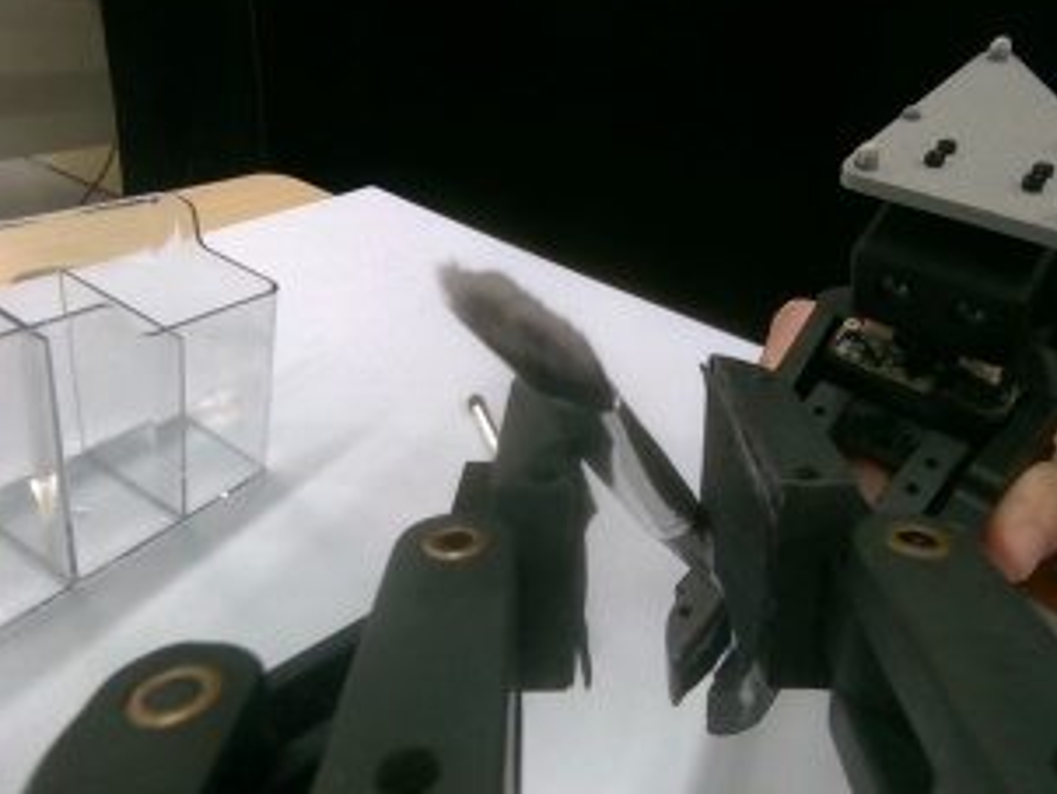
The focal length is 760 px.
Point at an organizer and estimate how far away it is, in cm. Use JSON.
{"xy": [54, 341], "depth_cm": 20.1}
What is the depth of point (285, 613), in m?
0.26
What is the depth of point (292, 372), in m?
0.38
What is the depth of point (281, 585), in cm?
26.7
